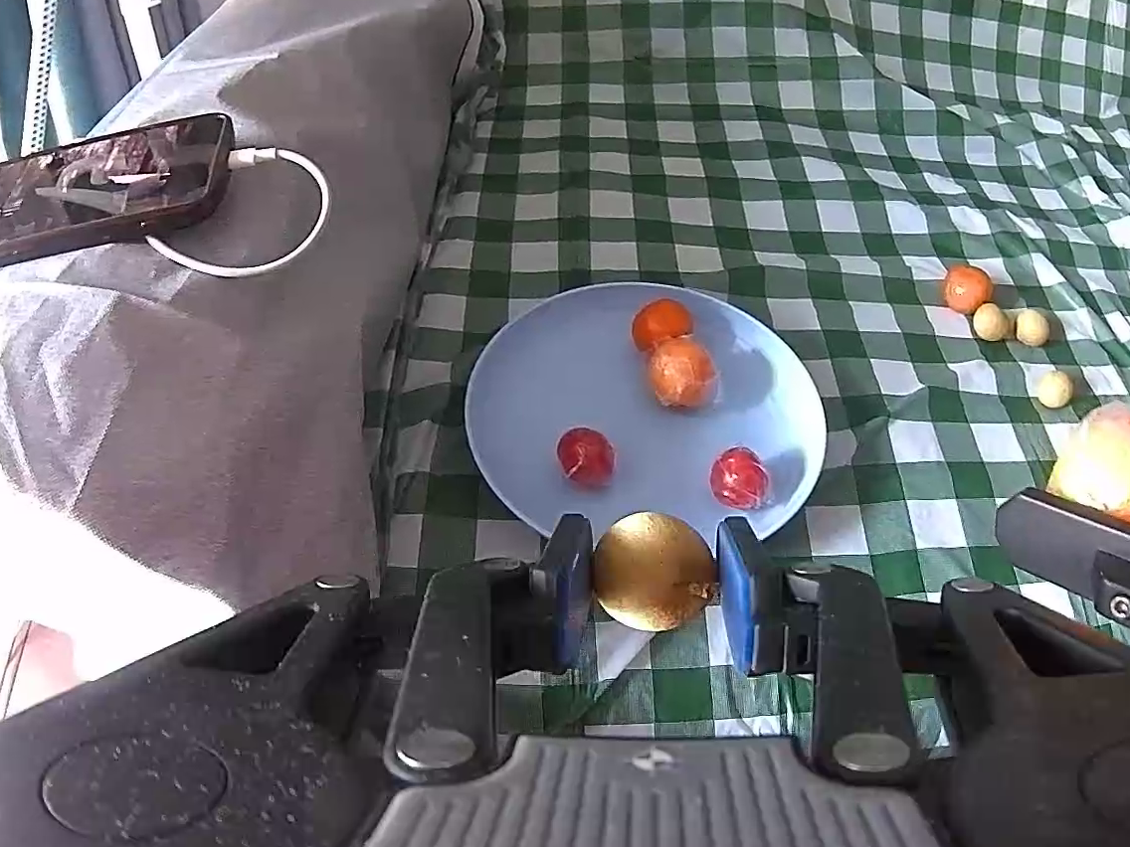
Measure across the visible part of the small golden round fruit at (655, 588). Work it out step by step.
Actual span ≈ 2.4 cm
Edge pixels: (655, 512), (655, 632)
Span in the image = 632 - 512 = 120 px
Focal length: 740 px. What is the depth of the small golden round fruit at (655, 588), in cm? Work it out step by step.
Distance from the camera = focal length × actual span / span in the image = 740 × 2.4 / 120 = 14.8 cm
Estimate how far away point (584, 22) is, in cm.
65.8
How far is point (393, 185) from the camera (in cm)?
40.2
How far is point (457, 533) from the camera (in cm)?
35.2
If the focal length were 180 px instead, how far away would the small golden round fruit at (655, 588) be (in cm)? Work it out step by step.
Distance from the camera = focal length × actual span / span in the image = 180 × 2.4 / 120 = 3.6 cm
